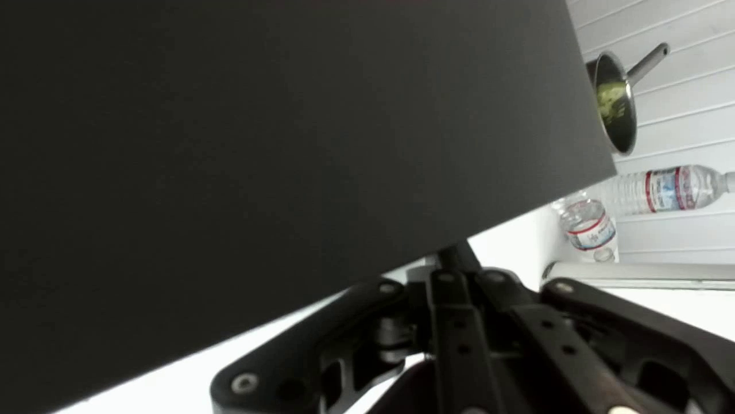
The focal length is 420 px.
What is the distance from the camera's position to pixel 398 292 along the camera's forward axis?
0.386 ft

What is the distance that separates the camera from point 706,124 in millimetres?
827

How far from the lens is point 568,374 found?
0.08 m

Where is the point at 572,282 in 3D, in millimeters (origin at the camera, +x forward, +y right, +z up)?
(121, 58, -21)

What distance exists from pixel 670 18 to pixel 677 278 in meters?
0.54

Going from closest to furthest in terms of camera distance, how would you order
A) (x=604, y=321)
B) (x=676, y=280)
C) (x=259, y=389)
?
(x=259, y=389), (x=604, y=321), (x=676, y=280)

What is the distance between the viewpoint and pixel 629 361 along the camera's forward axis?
0.339ft

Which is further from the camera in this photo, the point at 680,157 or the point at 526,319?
the point at 680,157

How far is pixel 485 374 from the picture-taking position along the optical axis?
0.258 ft

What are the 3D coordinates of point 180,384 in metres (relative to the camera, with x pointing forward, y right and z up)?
(0.265, -0.120, -0.110)

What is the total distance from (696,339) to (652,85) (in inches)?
38.09

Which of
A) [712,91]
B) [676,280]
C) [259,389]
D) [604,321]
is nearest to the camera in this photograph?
[259,389]

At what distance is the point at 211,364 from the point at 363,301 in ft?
0.69

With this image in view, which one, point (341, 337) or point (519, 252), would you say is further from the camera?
point (519, 252)

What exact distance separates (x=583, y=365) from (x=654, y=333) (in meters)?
0.03

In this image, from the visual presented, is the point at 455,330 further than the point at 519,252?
No

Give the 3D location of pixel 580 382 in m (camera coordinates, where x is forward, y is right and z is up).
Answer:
(0.076, 0.038, -0.031)

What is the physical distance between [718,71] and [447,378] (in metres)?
1.00

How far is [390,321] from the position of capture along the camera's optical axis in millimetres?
117

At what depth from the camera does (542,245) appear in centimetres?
65.6

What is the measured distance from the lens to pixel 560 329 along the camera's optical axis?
0.10 metres

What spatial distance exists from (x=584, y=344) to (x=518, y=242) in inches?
21.13

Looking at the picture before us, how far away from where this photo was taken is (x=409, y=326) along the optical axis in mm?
123
